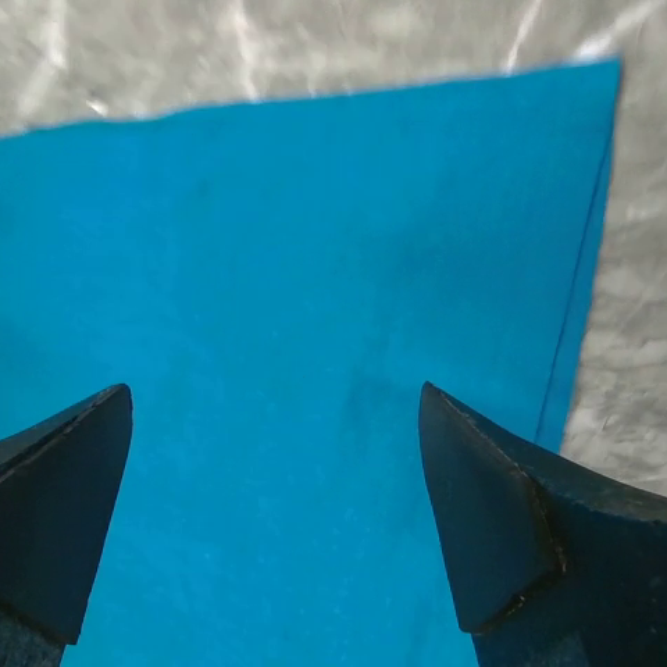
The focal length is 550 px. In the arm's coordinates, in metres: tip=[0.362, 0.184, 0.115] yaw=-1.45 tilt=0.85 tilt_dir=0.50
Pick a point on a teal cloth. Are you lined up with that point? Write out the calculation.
Teal cloth: pixel (273, 264)
Where the gripper would land, going straight down: (375, 349)
Offset right in the image ≈ -0.050 m
Offset up in the image ≈ 0.038 m
Image right, in the arm's axes = (cos(yaw), sin(yaw)) = (cos(-1.45), sin(-1.45)) = (0.121, -0.993)
Image up, in the arm's axes = (-sin(yaw), cos(yaw)) = (0.993, 0.121)
Move = offset right × image right + offset up × image up = -0.050 × (0.121, -0.993) + 0.038 × (0.993, 0.121) = (0.032, 0.054) m
Goal = tip + move = (0.362, 0.184) + (0.032, 0.054) = (0.394, 0.238) m
Length of the move = √(0.032² + 0.054²) = 0.063 m
Lined up (within 0.02 m)? 0.063 ≥ 0.02, so no
